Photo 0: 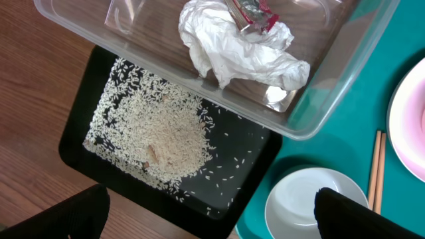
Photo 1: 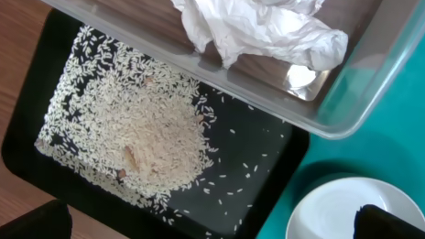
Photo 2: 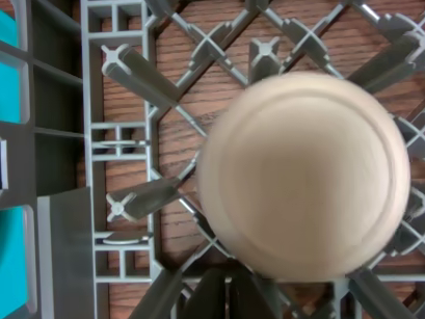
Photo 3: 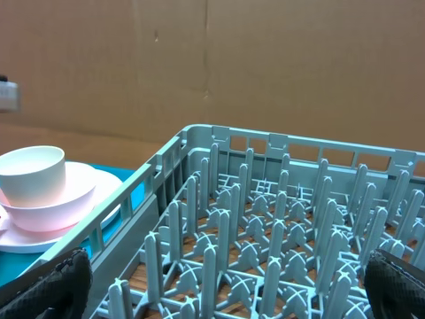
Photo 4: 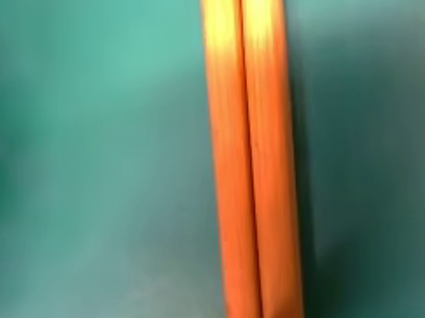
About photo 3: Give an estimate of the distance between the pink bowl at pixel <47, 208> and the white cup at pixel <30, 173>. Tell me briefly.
About 4.5cm apart.
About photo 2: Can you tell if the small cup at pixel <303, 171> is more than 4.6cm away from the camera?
Yes.
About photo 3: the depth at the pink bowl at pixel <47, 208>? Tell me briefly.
Roughly 34.0cm from the viewpoint.
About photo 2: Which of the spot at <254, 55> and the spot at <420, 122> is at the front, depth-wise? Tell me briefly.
Closer: the spot at <254, 55>
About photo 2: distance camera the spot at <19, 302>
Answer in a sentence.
I'd say 21.5cm.
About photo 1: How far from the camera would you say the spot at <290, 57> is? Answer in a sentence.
It's 25.3cm away.
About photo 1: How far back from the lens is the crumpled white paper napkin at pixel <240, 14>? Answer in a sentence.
It's about 23.9cm away.
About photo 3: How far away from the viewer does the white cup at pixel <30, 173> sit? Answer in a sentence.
The white cup at pixel <30, 173> sits about 32.8cm away.
